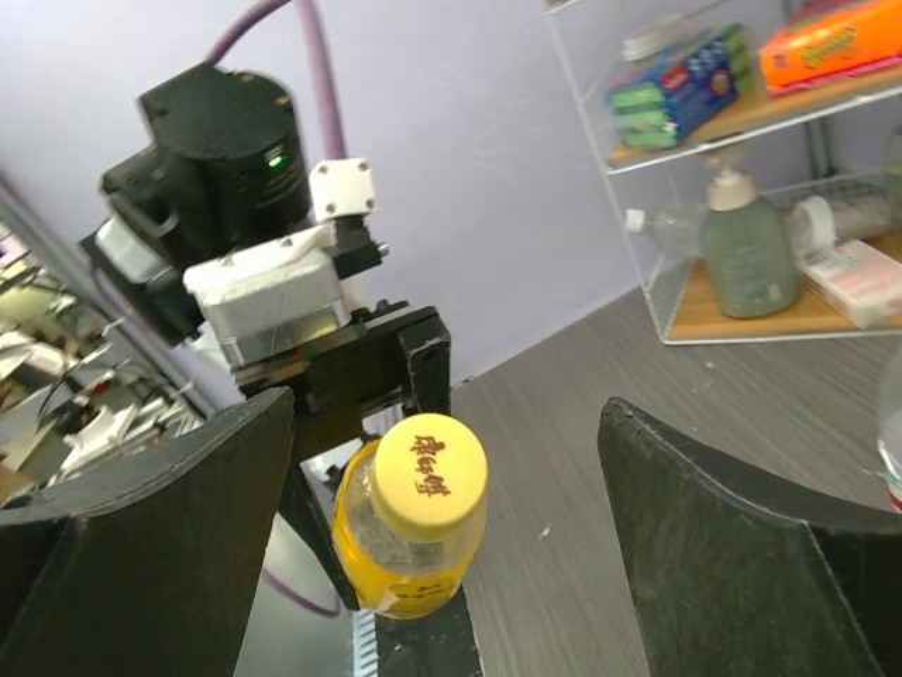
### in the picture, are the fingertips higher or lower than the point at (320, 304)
lower

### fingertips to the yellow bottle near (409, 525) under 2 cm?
no

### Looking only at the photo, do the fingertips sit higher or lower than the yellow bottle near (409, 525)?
higher

